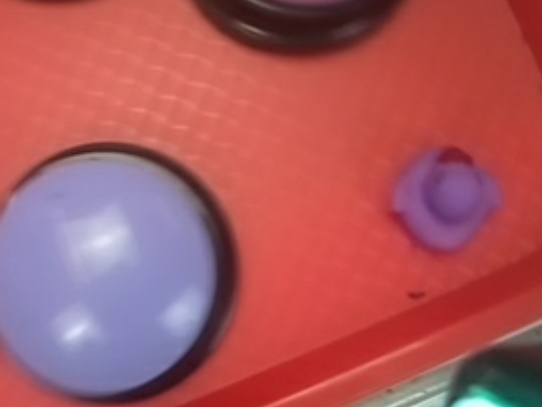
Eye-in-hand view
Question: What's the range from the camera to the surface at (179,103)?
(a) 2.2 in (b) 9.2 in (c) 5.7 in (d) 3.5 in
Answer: b

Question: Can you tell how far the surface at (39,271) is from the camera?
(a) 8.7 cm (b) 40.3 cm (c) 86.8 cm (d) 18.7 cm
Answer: d

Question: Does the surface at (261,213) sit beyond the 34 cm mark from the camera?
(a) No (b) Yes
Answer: a

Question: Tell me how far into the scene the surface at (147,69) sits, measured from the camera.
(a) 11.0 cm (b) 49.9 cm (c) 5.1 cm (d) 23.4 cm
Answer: d

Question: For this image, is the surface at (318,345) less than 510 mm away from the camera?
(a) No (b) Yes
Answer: b

